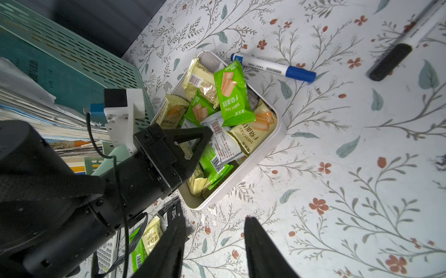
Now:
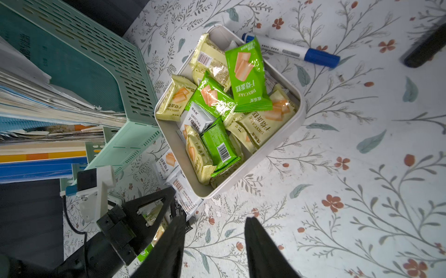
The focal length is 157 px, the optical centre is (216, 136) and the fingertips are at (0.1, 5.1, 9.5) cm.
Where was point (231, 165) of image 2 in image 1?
[225, 174]
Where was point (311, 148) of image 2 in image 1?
[296, 155]
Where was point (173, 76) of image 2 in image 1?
[167, 95]
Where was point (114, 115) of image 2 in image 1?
[113, 131]
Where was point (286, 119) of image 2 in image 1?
[271, 129]
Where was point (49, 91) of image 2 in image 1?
[54, 110]
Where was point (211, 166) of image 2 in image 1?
[202, 179]
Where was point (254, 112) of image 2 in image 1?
[242, 123]
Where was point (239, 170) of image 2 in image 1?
[231, 177]
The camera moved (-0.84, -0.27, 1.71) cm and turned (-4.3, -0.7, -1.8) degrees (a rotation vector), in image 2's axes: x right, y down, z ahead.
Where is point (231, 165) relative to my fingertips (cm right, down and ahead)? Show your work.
In image 1: (225, 174)
Lens distortion: small
Without the rotation = (225, 174) rotated by (4.3, 0.7, 1.8) degrees = (226, 162)
Disparity in x = 226 - 231 = -5 px, too small to triangulate
Estimated depth ≈ 23.8 cm
Right of the camera ≈ 2.4 cm
Down from the camera ≈ 4.2 cm
From the fingertips = (right, down, depth) - fingertips = (2.4, 4.2, 23.8) - (0.1, 5.1, 9.5) = (2.3, -0.9, 14.3) cm
Would closing now pinch that exact spot? no
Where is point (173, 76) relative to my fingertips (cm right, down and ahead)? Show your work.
In image 1: (167, 95)
Lens distortion: small
Without the rotation = (167, 95) rotated by (4.3, 0.7, 1.8) degrees = (170, 81)
Disparity in y = 81 - 76 = 5 px, too small to triangulate
Estimated depth ≈ 26.0 cm
Right of the camera ≈ -7.1 cm
Down from the camera ≈ -9.2 cm
From the fingertips = (right, down, depth) - fingertips = (-7.1, -9.2, 26.0) - (0.1, 5.1, 9.5) = (-7.2, -14.3, 16.5) cm
Would closing now pinch that exact spot? no
